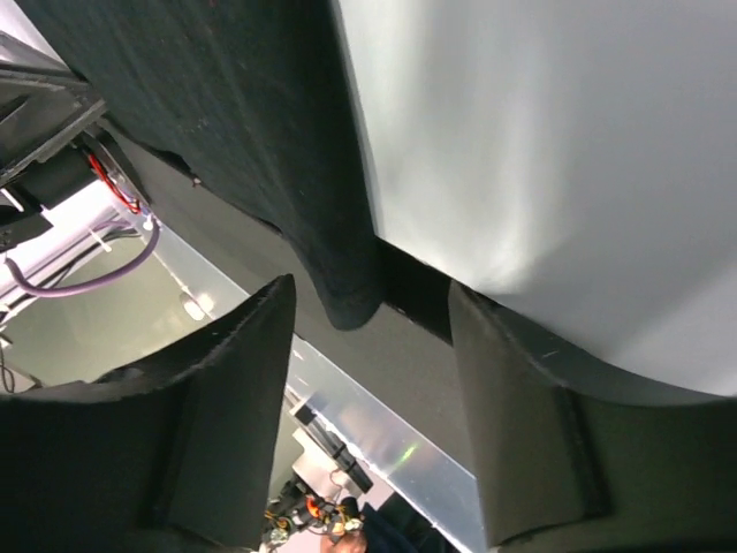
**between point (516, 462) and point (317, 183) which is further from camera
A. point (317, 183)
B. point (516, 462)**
A.

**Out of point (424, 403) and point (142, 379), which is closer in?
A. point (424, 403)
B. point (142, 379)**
B.

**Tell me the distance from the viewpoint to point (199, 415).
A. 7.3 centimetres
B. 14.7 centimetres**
A.

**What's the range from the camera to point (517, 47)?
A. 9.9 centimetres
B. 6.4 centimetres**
B.

